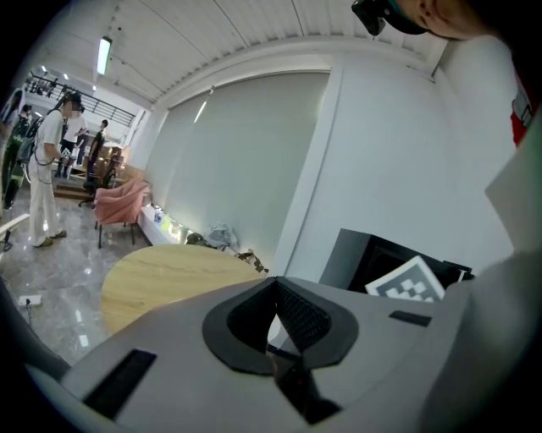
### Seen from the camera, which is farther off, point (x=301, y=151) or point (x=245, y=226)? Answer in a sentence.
In terms of distance to the camera, between point (x=301, y=151) and point (x=245, y=226) the larger belongs to point (x=245, y=226).

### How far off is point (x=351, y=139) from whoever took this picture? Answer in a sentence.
Judging by eye, point (x=351, y=139) is 61.2cm from the camera.

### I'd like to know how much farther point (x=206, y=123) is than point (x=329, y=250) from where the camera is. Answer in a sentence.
The additional distance from the camera to point (x=206, y=123), beyond point (x=329, y=250), is 70.8cm.

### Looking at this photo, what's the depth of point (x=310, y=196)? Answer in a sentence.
Relative to the camera, point (x=310, y=196) sits at a depth of 67.1cm.

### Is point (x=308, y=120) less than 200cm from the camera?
Yes.

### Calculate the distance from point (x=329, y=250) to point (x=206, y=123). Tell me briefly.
Straight-line distance, point (x=329, y=250) to point (x=206, y=123): 192.3cm.

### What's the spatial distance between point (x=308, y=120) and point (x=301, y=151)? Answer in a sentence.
A string stretched from point (x=308, y=120) to point (x=301, y=151) would measure 29.8cm.

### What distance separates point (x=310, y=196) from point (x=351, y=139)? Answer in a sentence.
The 3D distance between point (x=310, y=196) and point (x=351, y=139) comes to 42.3cm.

